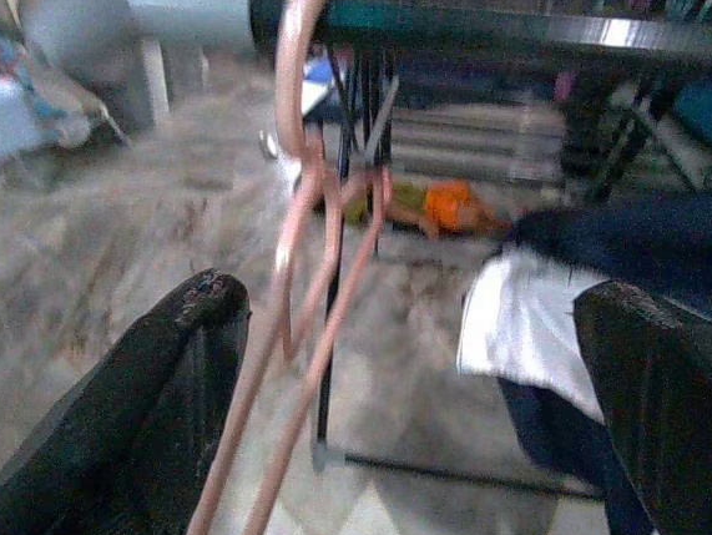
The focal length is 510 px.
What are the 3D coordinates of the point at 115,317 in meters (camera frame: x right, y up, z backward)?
(-0.525, -0.109, -1.118)

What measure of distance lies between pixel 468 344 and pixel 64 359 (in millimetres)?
921

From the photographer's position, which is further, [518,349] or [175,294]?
[518,349]

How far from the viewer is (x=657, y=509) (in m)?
0.08

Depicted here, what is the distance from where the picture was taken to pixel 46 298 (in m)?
1.15

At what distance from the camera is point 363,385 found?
100.8 cm

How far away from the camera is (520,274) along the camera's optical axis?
1.142ft

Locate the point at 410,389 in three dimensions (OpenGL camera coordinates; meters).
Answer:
(0.110, -0.243, -1.004)

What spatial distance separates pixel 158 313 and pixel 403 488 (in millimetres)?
862

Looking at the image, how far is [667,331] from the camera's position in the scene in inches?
2.87

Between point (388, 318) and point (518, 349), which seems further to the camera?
point (388, 318)

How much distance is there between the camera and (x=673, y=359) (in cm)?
7.0

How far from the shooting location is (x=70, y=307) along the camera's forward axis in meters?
1.13

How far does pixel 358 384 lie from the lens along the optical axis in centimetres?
101.0

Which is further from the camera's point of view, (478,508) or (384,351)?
(384,351)

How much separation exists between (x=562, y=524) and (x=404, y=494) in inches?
10.34
